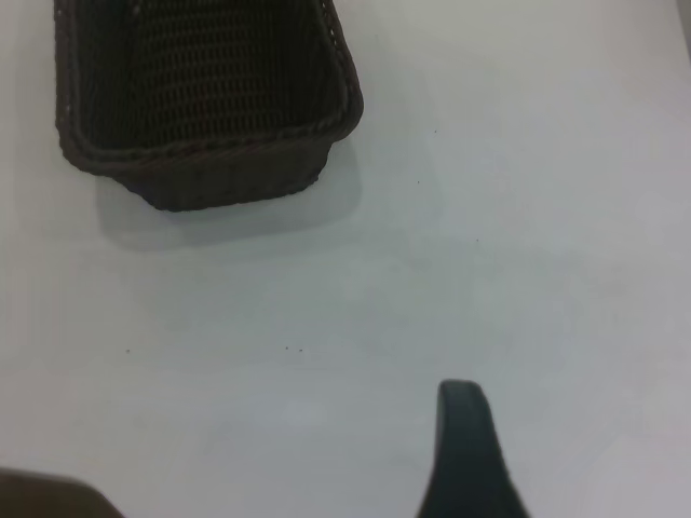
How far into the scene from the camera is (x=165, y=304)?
1.536 feet

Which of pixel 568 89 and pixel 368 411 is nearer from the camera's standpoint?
pixel 368 411

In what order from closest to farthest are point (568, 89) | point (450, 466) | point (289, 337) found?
point (450, 466)
point (289, 337)
point (568, 89)

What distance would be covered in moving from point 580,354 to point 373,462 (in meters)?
0.168

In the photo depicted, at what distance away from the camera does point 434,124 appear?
0.568m

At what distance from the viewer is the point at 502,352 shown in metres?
0.464

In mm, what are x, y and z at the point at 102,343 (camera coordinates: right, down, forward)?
(-162, 54, 451)

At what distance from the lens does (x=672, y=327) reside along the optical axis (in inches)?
18.95

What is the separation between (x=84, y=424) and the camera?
423mm

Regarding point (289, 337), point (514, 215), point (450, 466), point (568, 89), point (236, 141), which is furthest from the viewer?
point (568, 89)

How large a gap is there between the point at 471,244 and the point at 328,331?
0.439ft

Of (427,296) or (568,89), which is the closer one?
(427,296)

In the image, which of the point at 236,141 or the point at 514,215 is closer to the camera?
the point at 236,141

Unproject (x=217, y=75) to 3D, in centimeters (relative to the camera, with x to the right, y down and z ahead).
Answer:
(-10.4, -16.2, 56.4)

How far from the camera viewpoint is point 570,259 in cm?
50.6

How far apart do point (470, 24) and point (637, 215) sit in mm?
246

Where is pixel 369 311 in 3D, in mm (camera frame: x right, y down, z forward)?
(22, 34, 474)

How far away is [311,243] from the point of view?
1.644 feet

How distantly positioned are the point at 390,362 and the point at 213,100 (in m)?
0.265

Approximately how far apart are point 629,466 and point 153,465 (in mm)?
304

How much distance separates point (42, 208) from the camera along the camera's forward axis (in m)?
0.503

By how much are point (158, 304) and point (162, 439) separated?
97 mm

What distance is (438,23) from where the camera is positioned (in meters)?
0.634
